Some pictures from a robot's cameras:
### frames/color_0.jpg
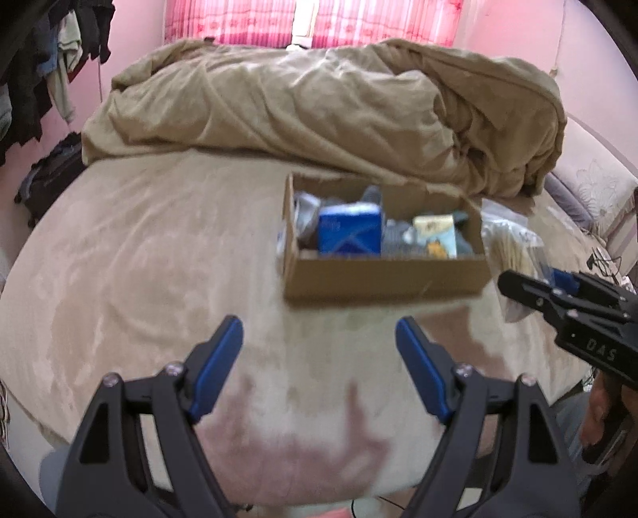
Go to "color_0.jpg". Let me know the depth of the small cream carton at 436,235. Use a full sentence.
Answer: The distance between the lens and the small cream carton at 436,235 is 24.0 cm.
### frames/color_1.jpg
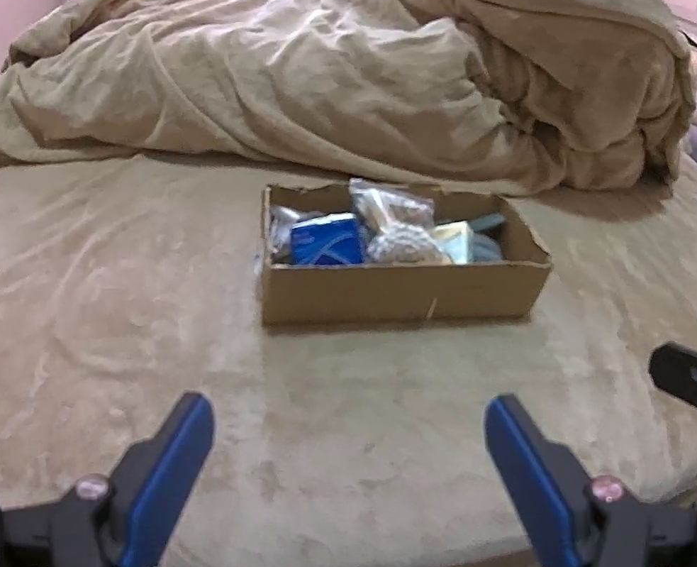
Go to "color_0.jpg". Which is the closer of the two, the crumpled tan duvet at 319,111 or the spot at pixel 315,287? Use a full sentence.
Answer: In the comparison between the crumpled tan duvet at 319,111 and the spot at pixel 315,287, the closer to the camera is the spot at pixel 315,287.
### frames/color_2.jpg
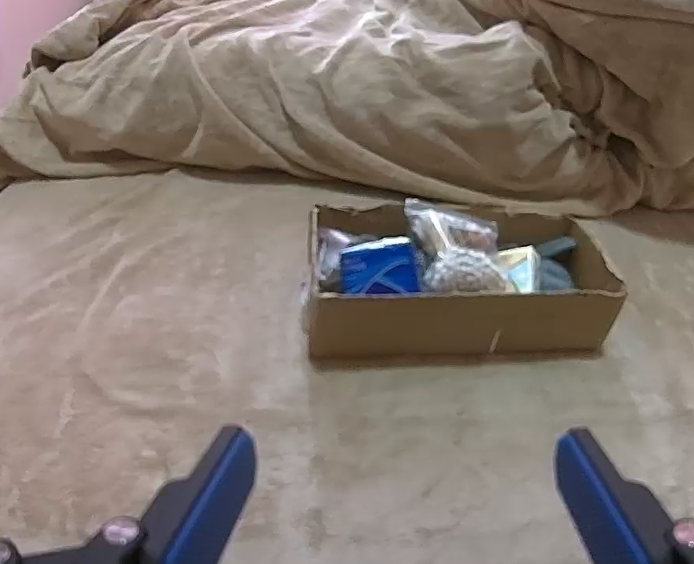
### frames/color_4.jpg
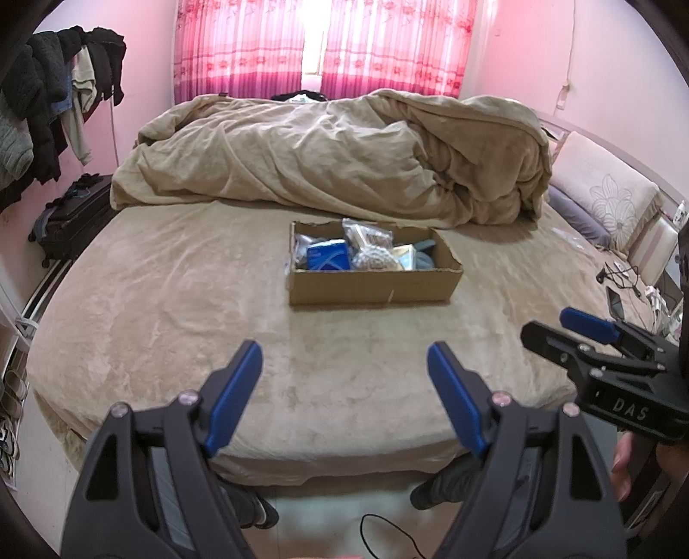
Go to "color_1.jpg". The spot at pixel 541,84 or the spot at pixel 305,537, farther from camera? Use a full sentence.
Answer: Of the pair the spot at pixel 541,84 and the spot at pixel 305,537, the one farther out is the spot at pixel 541,84.
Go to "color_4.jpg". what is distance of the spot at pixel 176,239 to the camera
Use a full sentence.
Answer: The camera sees the spot at pixel 176,239 at a depth of 44.5 cm.
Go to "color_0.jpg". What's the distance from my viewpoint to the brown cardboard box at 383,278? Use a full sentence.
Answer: The z-distance from the camera to the brown cardboard box at 383,278 is 21.0 cm.
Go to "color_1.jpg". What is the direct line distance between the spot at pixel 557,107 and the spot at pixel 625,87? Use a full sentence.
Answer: The direct distance between the spot at pixel 557,107 and the spot at pixel 625,87 works out to 11.6 cm.
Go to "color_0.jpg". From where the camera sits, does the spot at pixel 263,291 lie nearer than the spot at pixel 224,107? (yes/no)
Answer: Yes
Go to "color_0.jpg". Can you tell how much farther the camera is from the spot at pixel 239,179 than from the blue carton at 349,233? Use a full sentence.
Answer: The camera's distance to the spot at pixel 239,179 is greater than its distance to the blue carton at 349,233 by 14.9 cm.
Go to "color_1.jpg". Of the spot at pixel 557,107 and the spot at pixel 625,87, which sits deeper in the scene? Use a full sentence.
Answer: Given the spot at pixel 557,107 and the spot at pixel 625,87, the farther one from the lens is the spot at pixel 557,107.
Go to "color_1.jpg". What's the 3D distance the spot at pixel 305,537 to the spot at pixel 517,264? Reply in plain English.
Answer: Straight-line distance, the spot at pixel 305,537 to the spot at pixel 517,264: 26.9 cm.
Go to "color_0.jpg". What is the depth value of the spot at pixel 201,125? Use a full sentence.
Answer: Relative to the camera, the spot at pixel 201,125 sits at a depth of 37.2 cm.
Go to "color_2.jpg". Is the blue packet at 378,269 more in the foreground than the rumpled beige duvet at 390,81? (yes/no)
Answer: Yes
